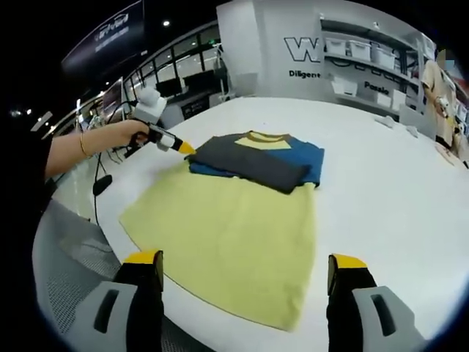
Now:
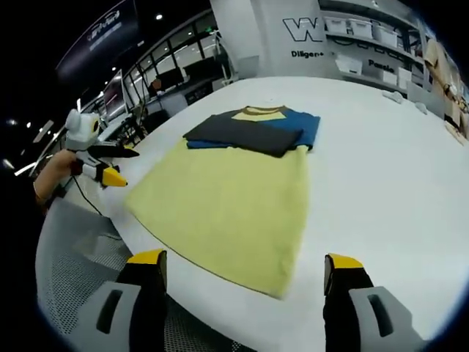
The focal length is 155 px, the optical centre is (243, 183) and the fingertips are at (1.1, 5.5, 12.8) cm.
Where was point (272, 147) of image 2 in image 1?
[281, 183]
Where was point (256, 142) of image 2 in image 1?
[263, 175]
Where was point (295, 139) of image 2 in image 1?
[303, 175]
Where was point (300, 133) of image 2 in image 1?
[307, 168]
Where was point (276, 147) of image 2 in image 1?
[284, 182]
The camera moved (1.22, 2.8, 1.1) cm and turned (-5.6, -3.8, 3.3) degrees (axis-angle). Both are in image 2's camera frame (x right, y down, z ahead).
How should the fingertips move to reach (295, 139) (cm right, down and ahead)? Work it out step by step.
In image 1: (303, 175)
Lens distortion: too large to triangulate
Depth: about 27.5 cm
Right of the camera: about 10.0 cm
Down from the camera: about -8.3 cm
From the fingertips = (right, down, depth) - fingertips = (10.0, -8.3, 27.5) - (1.1, 5.5, 12.8) = (8.9, -13.8, 14.7) cm
If I closed now, would that point be between the fingertips? no
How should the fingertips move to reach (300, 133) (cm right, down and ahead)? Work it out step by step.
In image 1: (307, 168)
Lens distortion: too large to triangulate
Depth: about 28.5 cm
Right of the camera: about 11.5 cm
Down from the camera: about -10.1 cm
From the fingertips = (right, down, depth) - fingertips = (11.5, -10.1, 28.5) - (1.1, 5.5, 12.8) = (10.4, -15.6, 15.7) cm
If I closed now, would that point be between the fingertips? no
